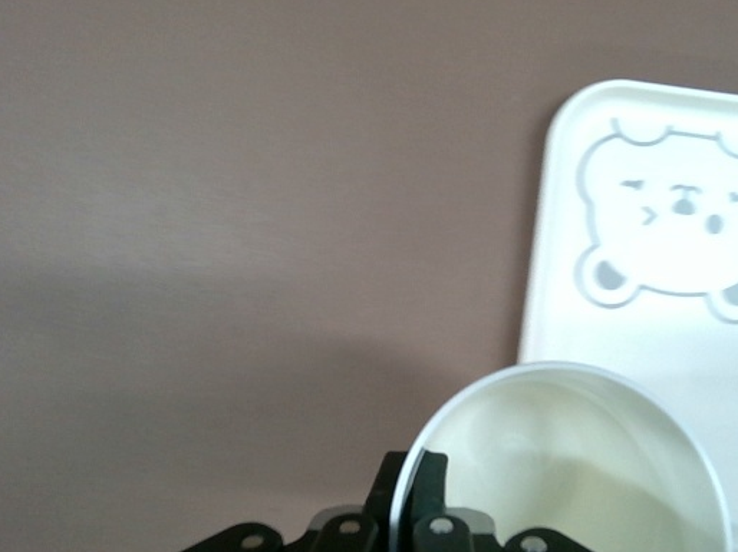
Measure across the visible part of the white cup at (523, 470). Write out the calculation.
Physical span ≈ 8.5 cm
Edge pixels: (411, 450), (725, 507)
Apparent span = √((725 - 411)² + (507 - 450)²) = 319 px
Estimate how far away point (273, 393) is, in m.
0.265
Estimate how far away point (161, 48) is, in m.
0.264
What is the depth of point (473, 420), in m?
0.198
